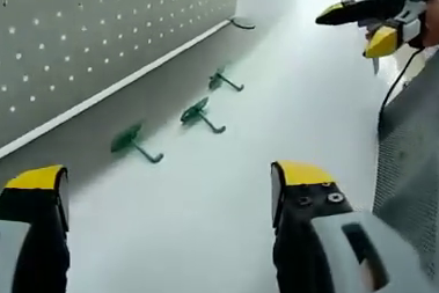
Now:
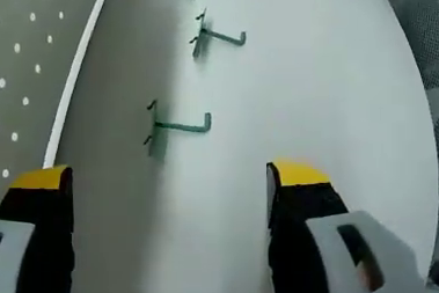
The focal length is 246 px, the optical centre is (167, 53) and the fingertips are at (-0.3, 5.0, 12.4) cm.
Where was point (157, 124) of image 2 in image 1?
[131, 141]
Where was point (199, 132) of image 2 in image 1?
[150, 161]
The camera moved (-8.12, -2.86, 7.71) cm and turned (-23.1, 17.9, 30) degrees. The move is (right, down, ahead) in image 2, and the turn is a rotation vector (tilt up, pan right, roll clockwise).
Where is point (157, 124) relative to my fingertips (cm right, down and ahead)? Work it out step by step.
Same point in image 1: (131, 141)
Lens distortion: small
With the camera's turn undone = (131, 141) rotated by (23.1, -17.9, -30) degrees = (80, 71)
Shift in x = 80 - 157 = -77 px
Pixels from centre = 80 - 167 = -87 px
Depth = (focal length * move right - pixels from centre * move ahead) / shift = (246 * (-8.12) - (-87) * 7.71) / (-77) = (-1997.52 - (-670.77)) / (-77) = -1326.75 / (-77) = 17.2 cm
Right of the camera = (x - centre x) * depth / focal length = (157 - 167) * 17.2 / 246 = -0.7 cm
Down from the camera = (y - centre y) * depth / focal length = (124 - 53) * 17.2 / 246 = 5.0 cm
From the fingertips = (right, down, depth) - fingertips = (-0.7, 5.0, 17.2) - (-0.3, 5.0, 12.4) = (-0.4, 0.0, 4.8) cm
If I closed now, would that point be between the fingertips? no
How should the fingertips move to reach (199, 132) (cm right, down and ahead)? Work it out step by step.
Same point in image 1: (150, 161)
Lens distortion: small
With the camera's turn undone = (150, 161) rotated by (23.1, -17.9, -30) degrees = (107, 75)
Shift in x = 107 - 199 = -92 px
Pixels from centre = 107 - 167 = -60 px
Depth = (focal length * move right - pixels from centre * move ahead) / shift = (246 * (-8.12) - (-60) * 7.71) / (-92) = (-1997.52 - (-462.6)) / (-92) = -1534.92 / (-92) = 16.7 cm
Right of the camera: about 2.3 cm
Down from the camera: about 5.6 cm
From the fingertips = (right, down, depth) - fingertips = (2.3, 5.6, 16.7) - (-0.3, 5.0, 12.4) = (2.6, 0.6, 4.3) cm
If I closed now, would that point be between the fingertips? no
